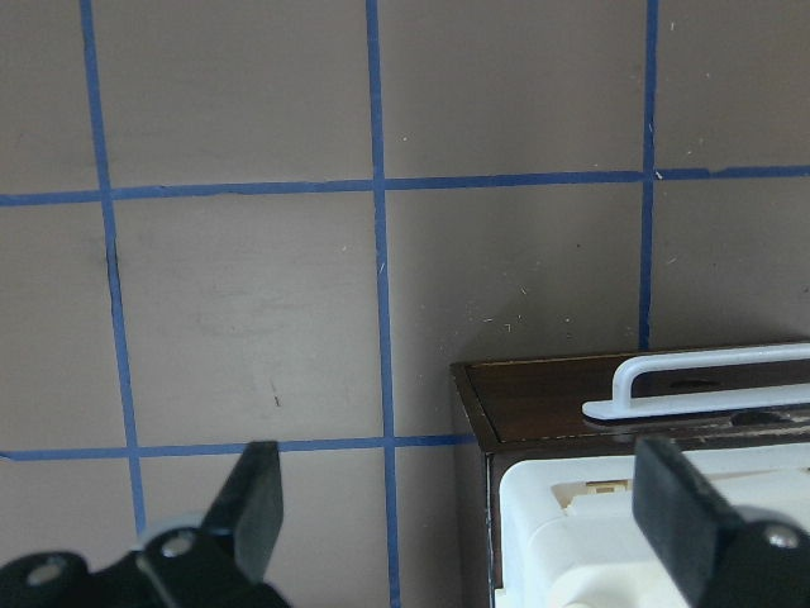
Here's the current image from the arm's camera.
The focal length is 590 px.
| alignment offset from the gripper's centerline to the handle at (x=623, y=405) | right: 116 millimeters, down: 70 millimeters |
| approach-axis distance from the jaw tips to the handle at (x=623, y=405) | 208 millimeters |
